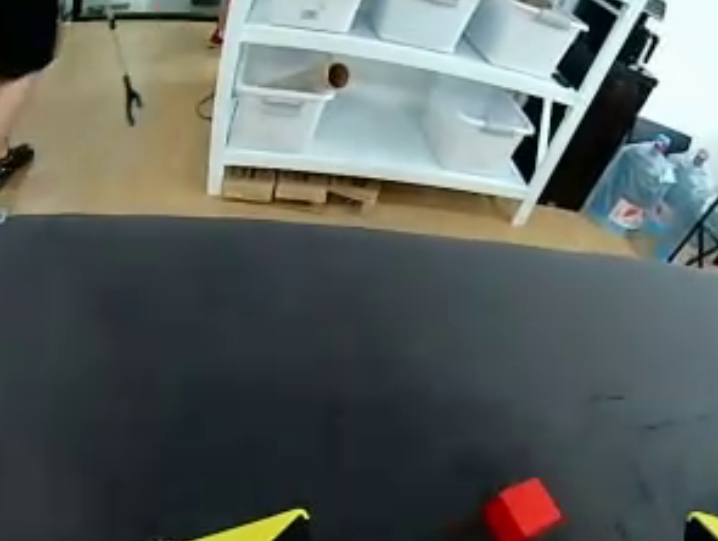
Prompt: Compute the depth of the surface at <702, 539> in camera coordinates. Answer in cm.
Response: 7.5 cm

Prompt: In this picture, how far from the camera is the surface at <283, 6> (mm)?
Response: 1237 mm

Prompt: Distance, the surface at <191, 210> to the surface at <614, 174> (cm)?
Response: 161.1 cm

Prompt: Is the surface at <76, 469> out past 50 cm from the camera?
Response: no

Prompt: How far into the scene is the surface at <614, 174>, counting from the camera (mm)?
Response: 1898 mm

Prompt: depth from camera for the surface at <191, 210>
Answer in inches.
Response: 60.2 in

